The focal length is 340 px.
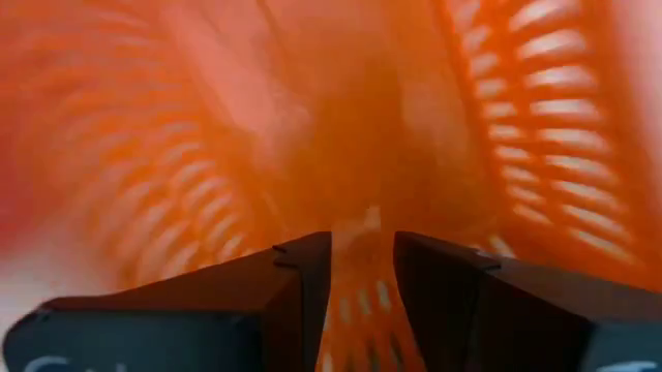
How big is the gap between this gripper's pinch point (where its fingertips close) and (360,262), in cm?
3.4

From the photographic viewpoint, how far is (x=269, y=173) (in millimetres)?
144

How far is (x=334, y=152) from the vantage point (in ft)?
0.466

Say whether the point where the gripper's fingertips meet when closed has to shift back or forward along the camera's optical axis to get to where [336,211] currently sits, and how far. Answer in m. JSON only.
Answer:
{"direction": "forward", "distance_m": 0.034}

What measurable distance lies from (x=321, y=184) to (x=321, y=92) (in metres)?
0.038

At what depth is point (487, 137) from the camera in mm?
136

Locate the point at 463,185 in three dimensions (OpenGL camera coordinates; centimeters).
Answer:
(5.5, 0.1, -14.1)

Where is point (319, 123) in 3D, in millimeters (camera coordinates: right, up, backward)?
(-6, 27, -140)

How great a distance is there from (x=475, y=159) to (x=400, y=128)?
34 millimetres

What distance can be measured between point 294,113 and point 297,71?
0.017 m

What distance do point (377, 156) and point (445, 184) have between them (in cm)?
3.1

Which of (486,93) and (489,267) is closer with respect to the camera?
(489,267)

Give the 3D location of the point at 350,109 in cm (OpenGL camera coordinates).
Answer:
(0.7, 3.3, -14.0)

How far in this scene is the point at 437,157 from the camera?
14.1 cm

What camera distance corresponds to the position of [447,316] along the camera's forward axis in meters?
0.069

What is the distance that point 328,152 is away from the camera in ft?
0.466

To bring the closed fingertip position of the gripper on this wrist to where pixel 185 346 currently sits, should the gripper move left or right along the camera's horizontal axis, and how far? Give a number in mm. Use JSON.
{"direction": "left", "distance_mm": 26}

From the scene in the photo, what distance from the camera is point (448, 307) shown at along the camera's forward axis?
0.069m

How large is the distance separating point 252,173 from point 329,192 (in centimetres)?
3.4

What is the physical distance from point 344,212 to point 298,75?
0.196 feet

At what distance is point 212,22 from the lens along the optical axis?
5.16 inches

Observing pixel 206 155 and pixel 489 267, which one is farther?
pixel 206 155

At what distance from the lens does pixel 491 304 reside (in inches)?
2.35

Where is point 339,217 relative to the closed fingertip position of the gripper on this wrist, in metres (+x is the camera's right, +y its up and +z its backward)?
(-0.008, 0.007, -0.034)

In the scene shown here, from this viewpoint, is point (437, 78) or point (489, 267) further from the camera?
point (437, 78)
